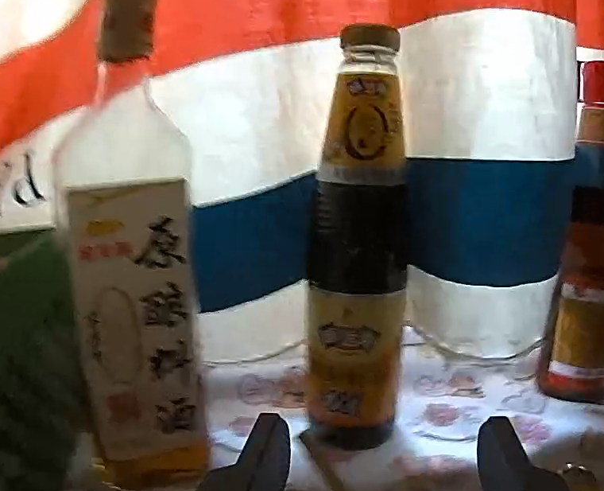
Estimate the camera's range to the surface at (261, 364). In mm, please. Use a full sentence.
The estimated depth of the surface at (261, 364) from the camera is 309 mm.

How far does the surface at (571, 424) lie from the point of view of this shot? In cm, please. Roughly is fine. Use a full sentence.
The surface at (571, 424) is at a depth of 28 cm.

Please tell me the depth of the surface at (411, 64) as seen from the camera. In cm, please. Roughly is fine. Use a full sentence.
The surface at (411, 64) sits 25 cm from the camera.

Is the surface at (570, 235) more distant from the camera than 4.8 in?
Yes.

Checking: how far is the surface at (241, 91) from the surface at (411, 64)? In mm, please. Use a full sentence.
The distance from the surface at (241, 91) to the surface at (411, 64) is 92 mm.

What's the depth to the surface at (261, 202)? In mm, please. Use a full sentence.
In camera coordinates, the surface at (261, 202) has a depth of 273 mm.

